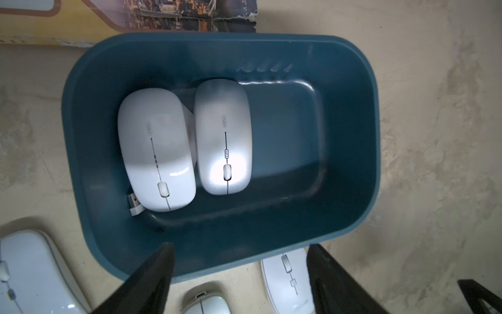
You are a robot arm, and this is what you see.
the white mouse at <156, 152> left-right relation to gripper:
left
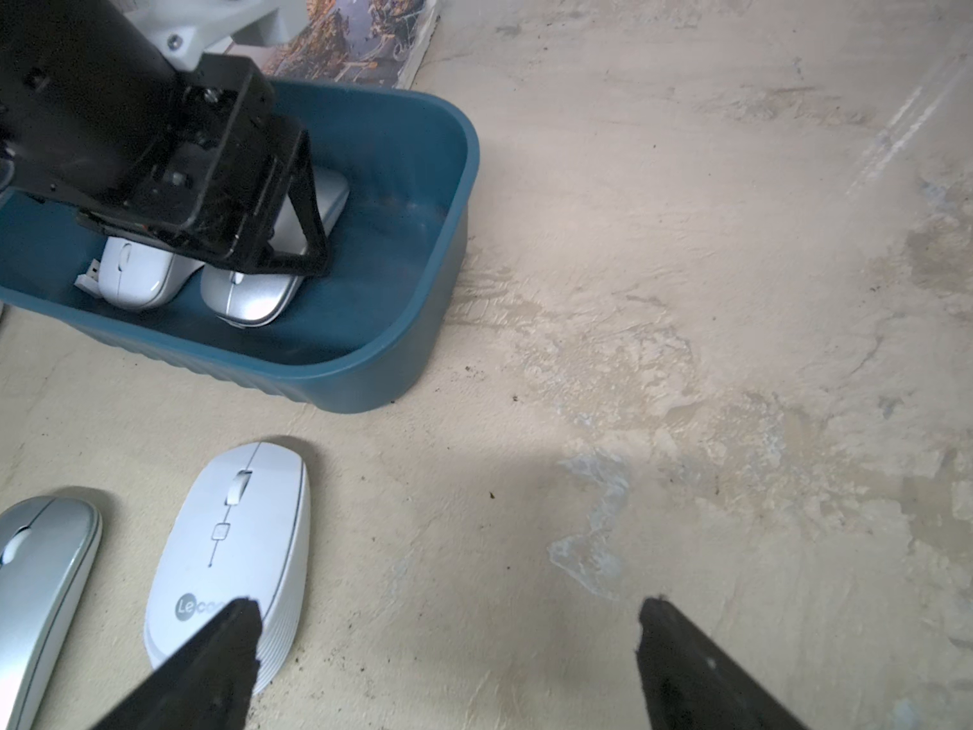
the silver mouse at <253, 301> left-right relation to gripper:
left
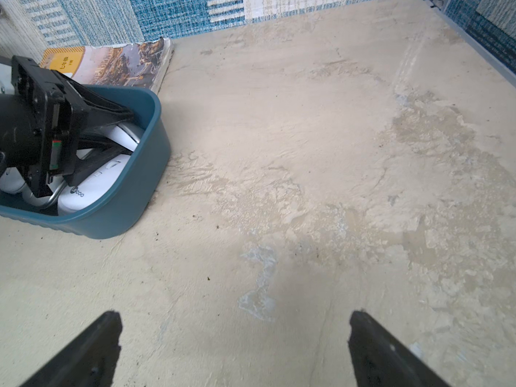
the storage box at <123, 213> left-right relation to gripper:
left
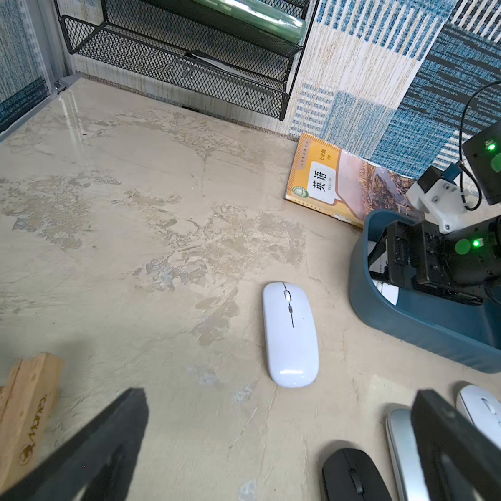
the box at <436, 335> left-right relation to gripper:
right
